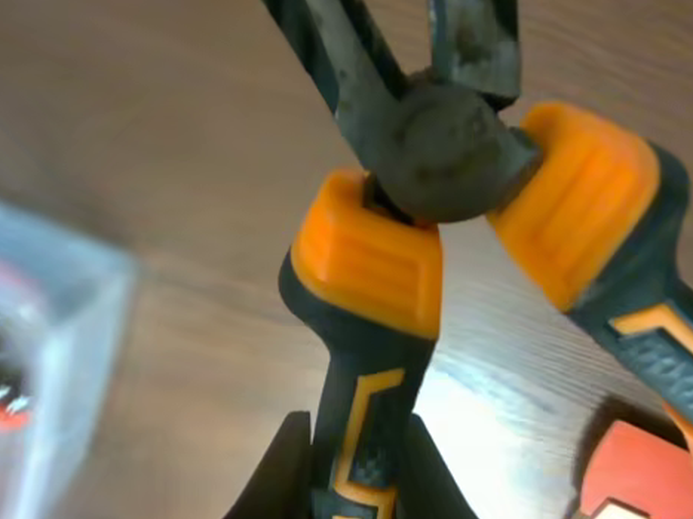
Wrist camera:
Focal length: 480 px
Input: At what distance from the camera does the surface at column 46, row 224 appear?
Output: About 275 millimetres.
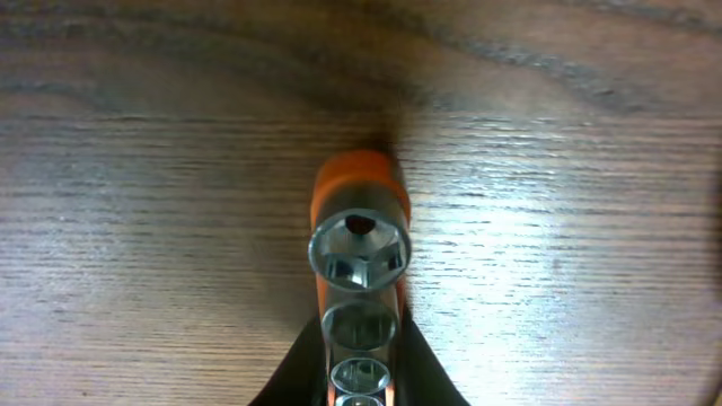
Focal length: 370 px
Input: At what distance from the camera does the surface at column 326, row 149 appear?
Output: About 72 millimetres.
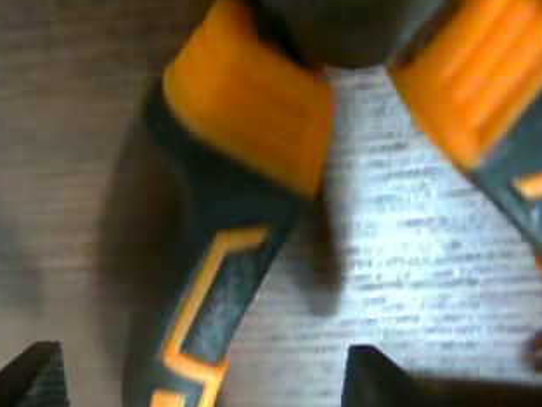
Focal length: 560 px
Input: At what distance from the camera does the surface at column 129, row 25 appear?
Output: About 72 millimetres.
